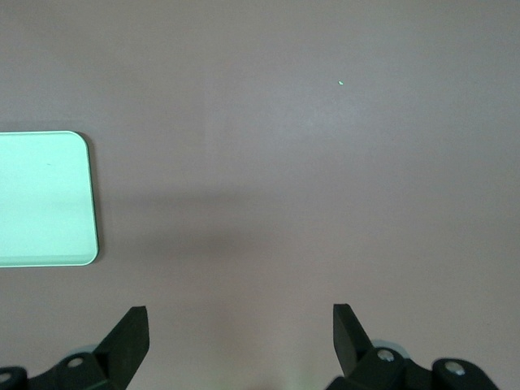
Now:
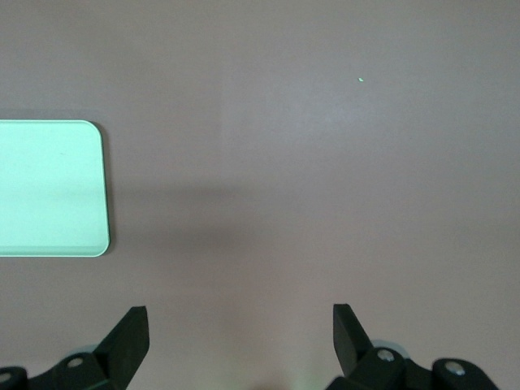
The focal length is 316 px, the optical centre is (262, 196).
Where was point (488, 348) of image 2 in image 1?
[480, 347]
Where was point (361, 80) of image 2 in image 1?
[341, 83]
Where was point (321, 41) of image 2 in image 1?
[300, 46]
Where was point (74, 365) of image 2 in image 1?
on the gripper
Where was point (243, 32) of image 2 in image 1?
[223, 40]
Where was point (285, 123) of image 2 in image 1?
[267, 128]
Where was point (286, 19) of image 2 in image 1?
[264, 26]
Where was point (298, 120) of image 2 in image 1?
[280, 125]
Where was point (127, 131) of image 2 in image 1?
[113, 140]
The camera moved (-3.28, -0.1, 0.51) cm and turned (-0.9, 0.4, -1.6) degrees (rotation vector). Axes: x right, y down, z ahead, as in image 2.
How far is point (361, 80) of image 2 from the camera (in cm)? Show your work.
In image 1: (341, 83)
Lens distortion: small
Without the rotation = (341, 83) rotated by (0.9, -0.4, 1.6) degrees = (342, 80)
Parallax in x = 342 - 361 = -19 px
Pixels from centre = 342 - 262 = 80 px
Depth = (focal length · move right - pixels from centre · move ahead) / parallax = (316 · (-3.28) - 80 · 0.51) / (-19) = (-1036.48 - 40.8) / (-19) = -1077.28 / (-19) = 56.7 cm
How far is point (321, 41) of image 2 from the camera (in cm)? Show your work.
In image 1: (300, 46)
Lens distortion: small
Without the rotation = (300, 46) rotated by (0.9, -0.4, 1.6) degrees = (302, 41)
Parallax in x = 302 - 321 = -19 px
Pixels from centre = 302 - 262 = 40 px
Depth = (focal length · move right - pixels from centre · move ahead) / parallax = (316 · (-3.28) - 40 · 0.51) / (-19) = (-1036.48 - 20.4) / (-19) = -1056.88 / (-19) = 55.6 cm
